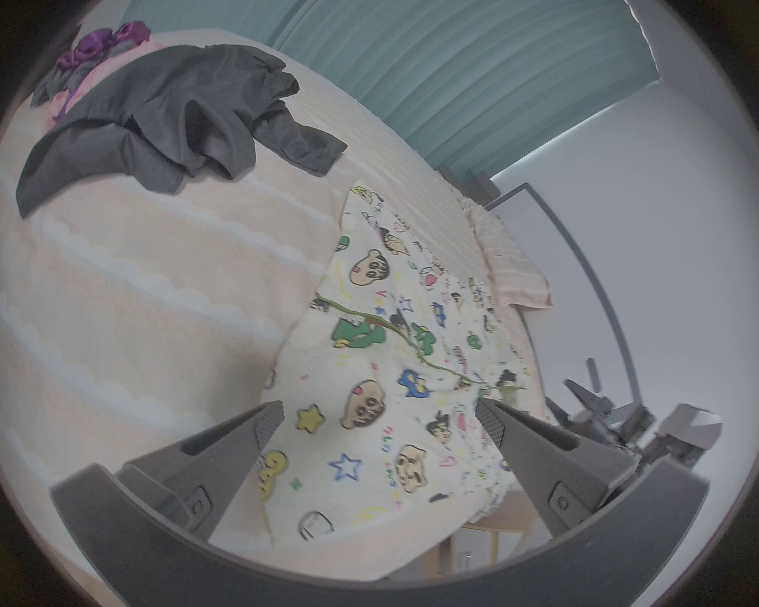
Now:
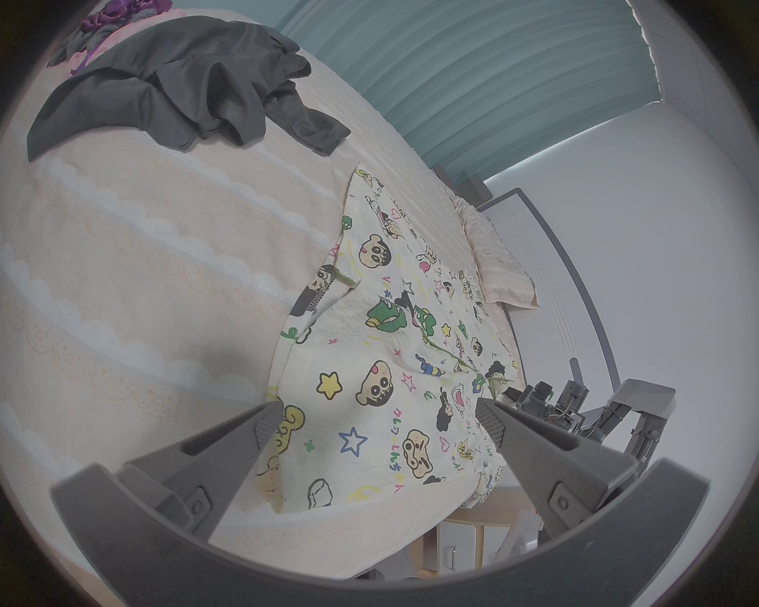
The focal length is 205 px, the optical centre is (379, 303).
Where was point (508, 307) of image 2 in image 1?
[522, 309]
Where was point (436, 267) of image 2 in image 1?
[444, 278]
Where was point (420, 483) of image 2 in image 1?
[423, 500]
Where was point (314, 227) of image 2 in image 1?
[310, 259]
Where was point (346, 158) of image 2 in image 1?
[344, 174]
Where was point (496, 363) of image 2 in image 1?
[505, 371]
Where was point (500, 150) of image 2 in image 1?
[505, 145]
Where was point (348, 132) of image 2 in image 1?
[344, 146]
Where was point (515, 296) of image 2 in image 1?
[528, 297]
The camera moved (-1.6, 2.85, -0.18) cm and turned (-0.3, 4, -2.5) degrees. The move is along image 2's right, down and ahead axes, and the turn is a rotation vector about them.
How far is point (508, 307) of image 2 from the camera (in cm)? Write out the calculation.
In image 1: (522, 309)
Lens distortion: too large to triangulate
Estimated depth ≈ 99.9 cm
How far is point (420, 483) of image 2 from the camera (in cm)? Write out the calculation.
In image 1: (423, 500)
Lens distortion: too large to triangulate
Estimated depth ≈ 16.9 cm
